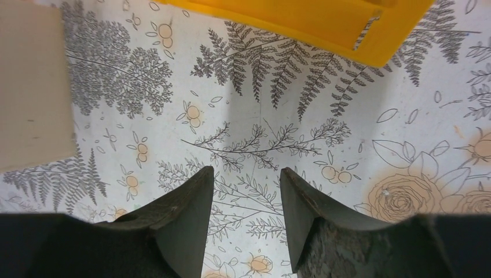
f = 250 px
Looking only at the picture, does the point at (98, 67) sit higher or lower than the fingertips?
higher
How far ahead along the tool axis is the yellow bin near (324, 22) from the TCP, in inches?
1.3 in
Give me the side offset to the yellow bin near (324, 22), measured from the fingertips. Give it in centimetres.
right: 3.5 cm
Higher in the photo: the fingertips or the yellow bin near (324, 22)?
the yellow bin near (324, 22)
